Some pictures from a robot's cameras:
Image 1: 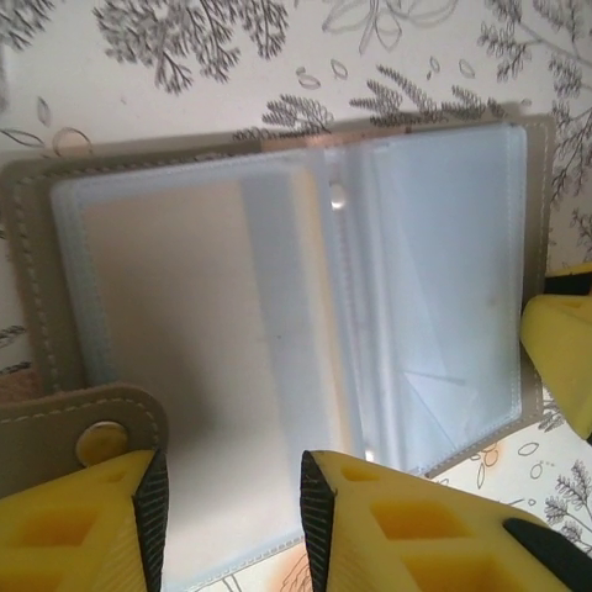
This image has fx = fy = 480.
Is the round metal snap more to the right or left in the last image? left
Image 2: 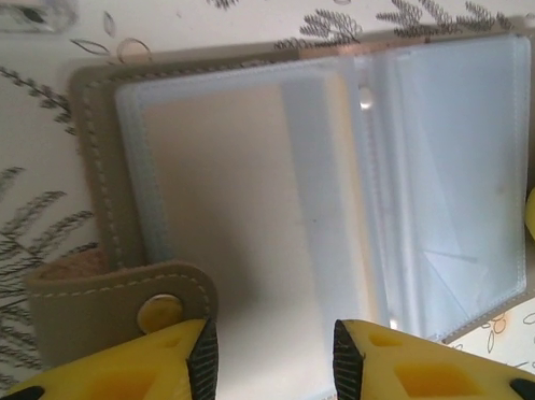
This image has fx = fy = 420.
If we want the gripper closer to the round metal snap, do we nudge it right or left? left
